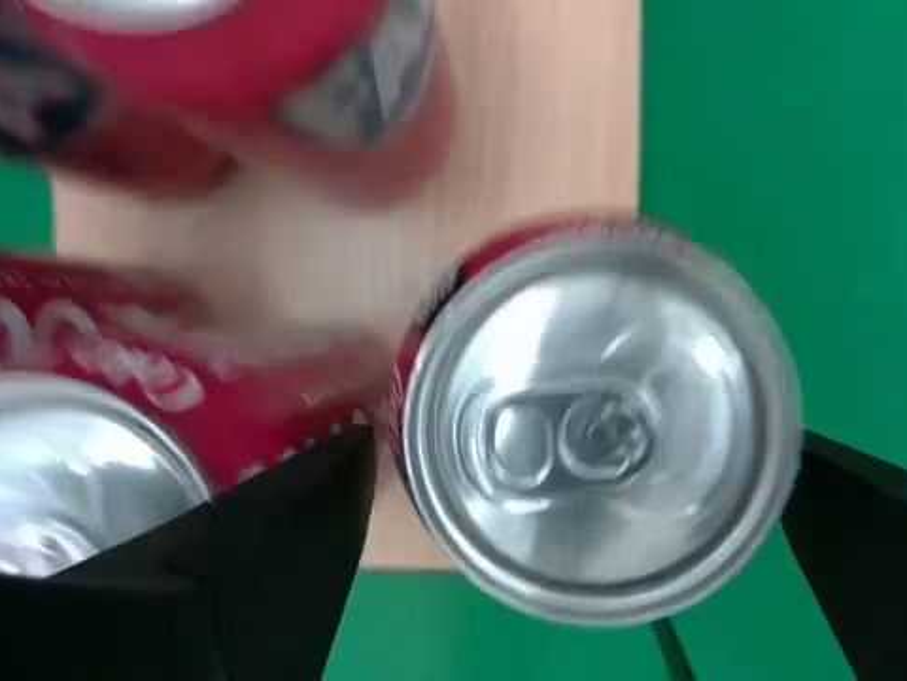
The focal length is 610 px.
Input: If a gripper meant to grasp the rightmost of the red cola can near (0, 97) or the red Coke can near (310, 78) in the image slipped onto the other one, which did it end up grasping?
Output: the red cola can
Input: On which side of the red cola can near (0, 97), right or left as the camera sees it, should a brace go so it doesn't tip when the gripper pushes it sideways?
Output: left
